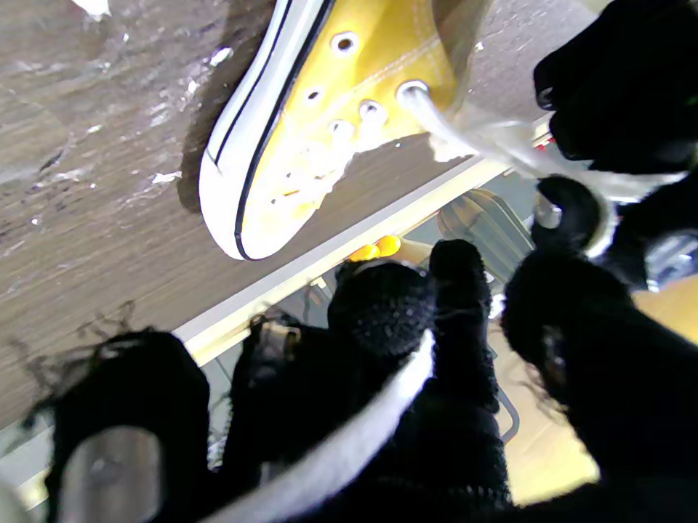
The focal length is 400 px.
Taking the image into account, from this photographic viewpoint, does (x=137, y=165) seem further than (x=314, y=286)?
No

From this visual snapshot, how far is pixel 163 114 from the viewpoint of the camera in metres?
0.159

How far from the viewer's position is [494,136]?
5.94 inches

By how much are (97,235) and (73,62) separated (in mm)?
105

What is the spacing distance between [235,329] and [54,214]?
12.96 inches

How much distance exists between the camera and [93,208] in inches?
6.98

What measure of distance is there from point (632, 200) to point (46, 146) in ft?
0.649

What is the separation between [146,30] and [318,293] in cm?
43.3

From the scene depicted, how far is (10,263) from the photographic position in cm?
16.9

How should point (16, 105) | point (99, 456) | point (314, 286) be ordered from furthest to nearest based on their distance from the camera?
point (314, 286)
point (16, 105)
point (99, 456)

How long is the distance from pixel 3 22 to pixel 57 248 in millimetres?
119

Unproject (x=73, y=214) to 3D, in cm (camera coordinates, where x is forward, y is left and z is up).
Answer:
(17.2, 12.8, 2.2)

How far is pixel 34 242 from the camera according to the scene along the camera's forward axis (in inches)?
6.63

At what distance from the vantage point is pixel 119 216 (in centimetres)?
19.6

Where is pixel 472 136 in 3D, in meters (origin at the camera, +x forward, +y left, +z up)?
(0.152, -0.045, 0.046)

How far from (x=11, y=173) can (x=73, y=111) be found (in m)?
0.033

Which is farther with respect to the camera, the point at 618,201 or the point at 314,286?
the point at 314,286

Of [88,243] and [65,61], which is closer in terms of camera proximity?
[65,61]

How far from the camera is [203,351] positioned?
452 mm

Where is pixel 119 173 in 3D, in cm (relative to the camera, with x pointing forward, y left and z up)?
(17.0, 10.4, 4.0)

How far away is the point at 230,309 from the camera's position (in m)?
0.461

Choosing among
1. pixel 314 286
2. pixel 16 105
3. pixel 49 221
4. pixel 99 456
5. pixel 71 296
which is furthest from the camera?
pixel 314 286

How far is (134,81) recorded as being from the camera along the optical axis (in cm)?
13.7
